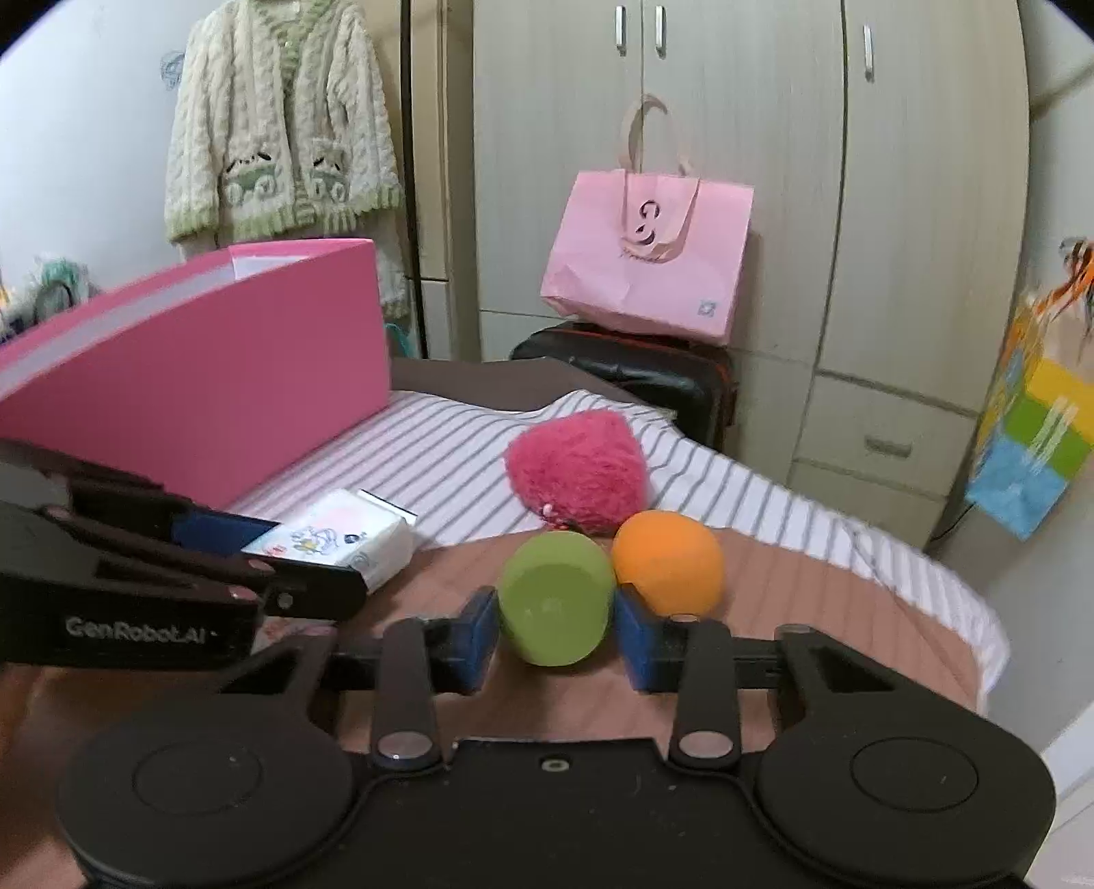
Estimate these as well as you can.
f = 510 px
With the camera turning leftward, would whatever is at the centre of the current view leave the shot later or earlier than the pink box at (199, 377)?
Earlier.
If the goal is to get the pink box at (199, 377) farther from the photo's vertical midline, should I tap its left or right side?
Right.
